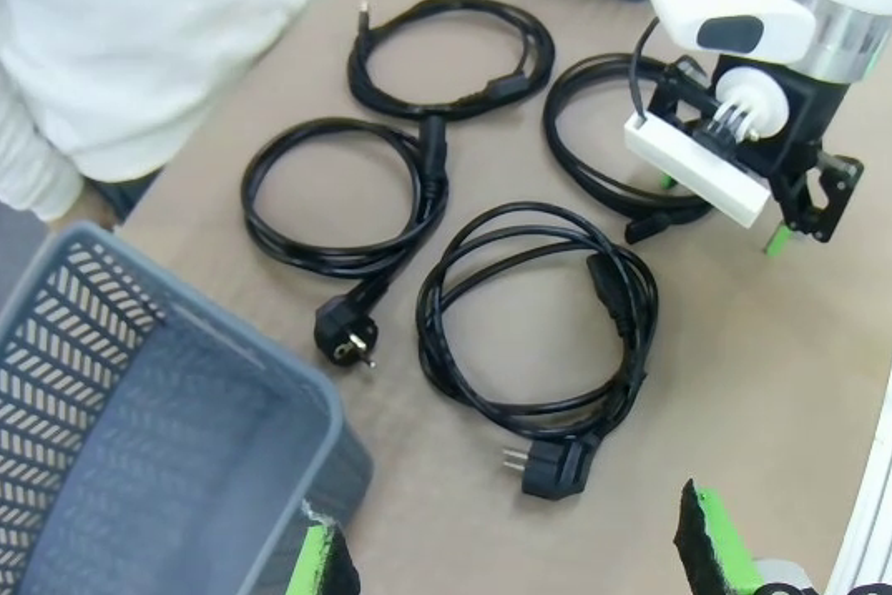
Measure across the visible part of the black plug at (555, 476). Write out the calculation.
Real size ~ 3.4 cm
Opposite edges: (551, 440), (558, 498)
Size in pixels = sqrt((558 - 551)**2 + (498 - 440)**2) = 58 px
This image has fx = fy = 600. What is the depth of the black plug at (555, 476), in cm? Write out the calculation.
Depth = focal length * real size / size in pixels = 600 * 3.4 / 58 = 35.2 cm
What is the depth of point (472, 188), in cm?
43.0
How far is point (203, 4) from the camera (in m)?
0.392
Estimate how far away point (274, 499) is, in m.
0.353
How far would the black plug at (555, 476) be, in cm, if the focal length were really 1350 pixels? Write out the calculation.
Depth = focal length * real size / size in pixels = 1350 * 3.4 / 58 = 79.1 cm
